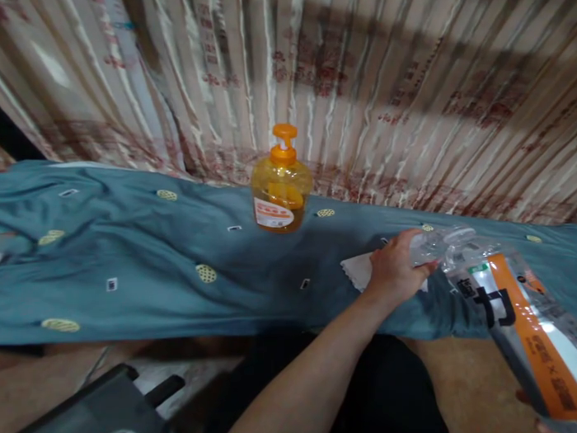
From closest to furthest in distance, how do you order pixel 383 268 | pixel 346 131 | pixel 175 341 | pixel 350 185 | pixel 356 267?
1. pixel 383 268
2. pixel 356 267
3. pixel 175 341
4. pixel 346 131
5. pixel 350 185

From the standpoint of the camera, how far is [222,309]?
16.86 inches

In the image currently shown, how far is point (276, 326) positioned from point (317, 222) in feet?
0.84

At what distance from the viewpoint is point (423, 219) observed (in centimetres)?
58.1

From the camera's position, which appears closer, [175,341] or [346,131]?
[175,341]

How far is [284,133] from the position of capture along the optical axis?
328mm

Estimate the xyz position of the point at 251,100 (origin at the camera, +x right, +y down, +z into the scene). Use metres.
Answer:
(-0.118, -0.514, 0.911)

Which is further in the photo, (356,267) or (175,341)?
(175,341)

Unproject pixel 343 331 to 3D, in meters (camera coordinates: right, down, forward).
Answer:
(0.057, 0.155, 0.275)

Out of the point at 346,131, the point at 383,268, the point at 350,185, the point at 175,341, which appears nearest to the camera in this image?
the point at 383,268

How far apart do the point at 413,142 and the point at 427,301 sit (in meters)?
0.80

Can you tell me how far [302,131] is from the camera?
38.17 inches

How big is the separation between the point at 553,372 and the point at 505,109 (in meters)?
0.94

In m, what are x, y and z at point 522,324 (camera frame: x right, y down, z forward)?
(0.202, 0.127, 0.196)

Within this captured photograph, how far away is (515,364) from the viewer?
7.92 inches

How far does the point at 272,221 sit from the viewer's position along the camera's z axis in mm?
508

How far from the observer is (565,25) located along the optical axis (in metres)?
0.48

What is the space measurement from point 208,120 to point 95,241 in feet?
2.26

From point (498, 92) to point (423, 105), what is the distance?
0.778ft

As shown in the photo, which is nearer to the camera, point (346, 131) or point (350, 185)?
point (346, 131)

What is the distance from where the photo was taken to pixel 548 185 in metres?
0.91

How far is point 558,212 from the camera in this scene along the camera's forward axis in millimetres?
948

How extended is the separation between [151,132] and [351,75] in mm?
762
